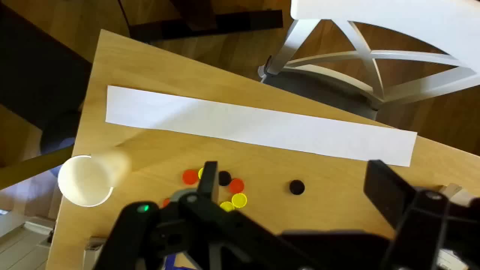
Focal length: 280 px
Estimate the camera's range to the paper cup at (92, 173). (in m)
0.518 meters
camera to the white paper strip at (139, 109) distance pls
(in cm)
55.0 centimeters
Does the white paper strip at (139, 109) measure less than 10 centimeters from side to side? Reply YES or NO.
YES
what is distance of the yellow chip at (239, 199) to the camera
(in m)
0.586 meters
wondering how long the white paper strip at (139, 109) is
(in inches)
24.8 inches
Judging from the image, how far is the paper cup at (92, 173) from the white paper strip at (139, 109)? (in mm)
150 millimeters
